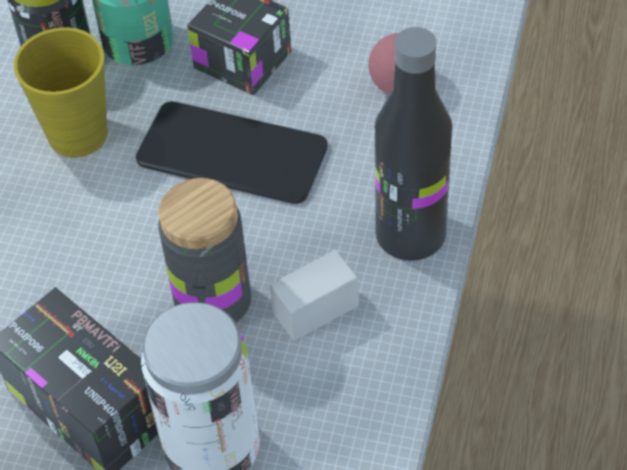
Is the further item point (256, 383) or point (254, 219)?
point (254, 219)

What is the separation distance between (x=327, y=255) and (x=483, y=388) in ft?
2.94

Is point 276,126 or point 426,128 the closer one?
point 426,128

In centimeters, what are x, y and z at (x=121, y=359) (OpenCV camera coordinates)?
(-14.2, 9.3, 109.2)

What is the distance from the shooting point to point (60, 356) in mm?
1095

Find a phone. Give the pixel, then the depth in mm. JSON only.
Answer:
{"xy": [233, 152], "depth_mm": 1290}

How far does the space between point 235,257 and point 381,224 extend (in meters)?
0.14

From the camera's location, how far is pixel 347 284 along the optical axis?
3.821 feet

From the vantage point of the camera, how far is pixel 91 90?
123.7cm

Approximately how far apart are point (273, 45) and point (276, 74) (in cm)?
3.4

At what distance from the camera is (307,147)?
4.233 ft

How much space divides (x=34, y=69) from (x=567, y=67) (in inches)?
50.45

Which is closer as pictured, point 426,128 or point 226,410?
point 226,410

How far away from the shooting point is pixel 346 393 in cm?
115.2

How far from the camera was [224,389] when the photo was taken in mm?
1004

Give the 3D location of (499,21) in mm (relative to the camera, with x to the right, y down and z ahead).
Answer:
(175, -201, 1383)

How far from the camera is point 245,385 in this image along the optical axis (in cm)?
102.9

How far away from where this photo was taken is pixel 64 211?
126.9cm
